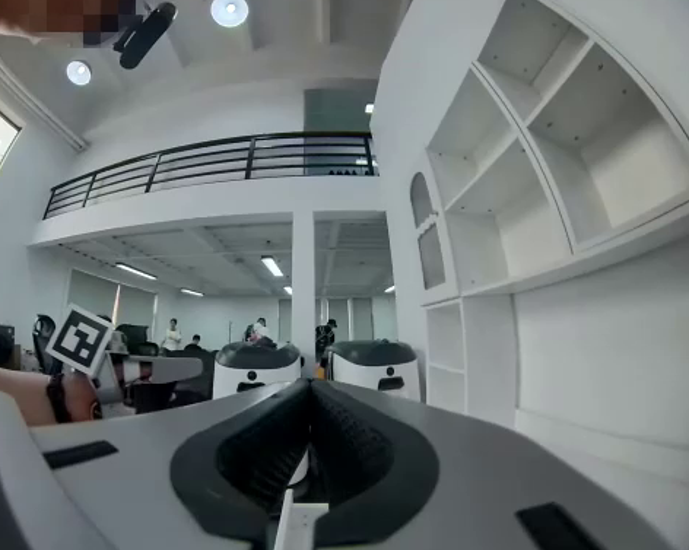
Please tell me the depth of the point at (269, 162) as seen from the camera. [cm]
Approx. 256.1cm

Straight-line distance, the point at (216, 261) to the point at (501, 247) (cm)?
Approx. 423.2cm

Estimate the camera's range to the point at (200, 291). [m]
Approx. 4.959m

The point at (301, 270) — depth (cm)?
Approx. 204.2cm

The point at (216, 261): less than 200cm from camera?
No

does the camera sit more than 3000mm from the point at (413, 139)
No

